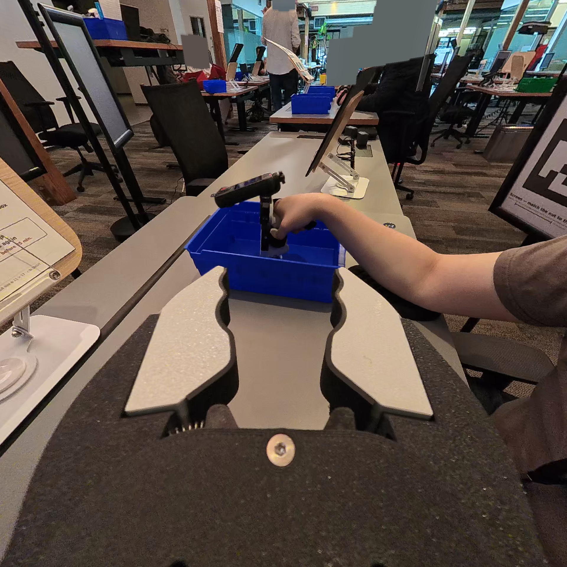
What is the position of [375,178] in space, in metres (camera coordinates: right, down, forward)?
(0.403, -0.459, 1.043)

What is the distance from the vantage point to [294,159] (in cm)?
124.5

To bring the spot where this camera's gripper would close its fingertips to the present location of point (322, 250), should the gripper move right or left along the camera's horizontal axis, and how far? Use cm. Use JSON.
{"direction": "right", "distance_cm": 9.9}

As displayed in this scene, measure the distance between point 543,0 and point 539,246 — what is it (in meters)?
8.098

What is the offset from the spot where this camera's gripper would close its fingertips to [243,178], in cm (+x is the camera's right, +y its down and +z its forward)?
(-17.5, -45.2, 89.6)

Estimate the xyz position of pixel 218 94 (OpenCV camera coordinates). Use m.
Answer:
(-0.937, -2.736, 3.440)

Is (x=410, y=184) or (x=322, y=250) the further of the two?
(x=410, y=184)

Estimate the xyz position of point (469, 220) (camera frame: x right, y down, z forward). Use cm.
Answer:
(166.0, -56.4, 212.8)

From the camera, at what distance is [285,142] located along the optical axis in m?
1.509

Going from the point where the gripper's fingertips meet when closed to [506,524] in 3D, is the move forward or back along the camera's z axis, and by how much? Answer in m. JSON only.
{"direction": "back", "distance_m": 0.101}

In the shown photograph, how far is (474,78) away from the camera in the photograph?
3.809m

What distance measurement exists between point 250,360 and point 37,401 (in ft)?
0.953

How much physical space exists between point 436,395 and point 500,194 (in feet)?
2.902

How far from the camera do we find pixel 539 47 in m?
3.329

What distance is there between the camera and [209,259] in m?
0.436

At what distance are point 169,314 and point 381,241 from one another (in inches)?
15.27

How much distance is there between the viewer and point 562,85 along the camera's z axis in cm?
50.0

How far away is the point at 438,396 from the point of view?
65 mm

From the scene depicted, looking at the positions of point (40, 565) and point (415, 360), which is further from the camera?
point (415, 360)

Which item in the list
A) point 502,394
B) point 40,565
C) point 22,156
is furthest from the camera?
point 22,156

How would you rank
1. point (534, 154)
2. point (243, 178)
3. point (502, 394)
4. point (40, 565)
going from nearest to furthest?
1. point (40, 565)
2. point (502, 394)
3. point (534, 154)
4. point (243, 178)

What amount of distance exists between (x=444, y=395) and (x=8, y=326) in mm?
1991

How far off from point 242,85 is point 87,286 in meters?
5.061

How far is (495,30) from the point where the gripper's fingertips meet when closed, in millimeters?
7893

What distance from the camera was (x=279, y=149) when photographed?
4.566ft

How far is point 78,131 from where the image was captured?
247.3 centimetres

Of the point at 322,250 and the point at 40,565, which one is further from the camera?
the point at 322,250
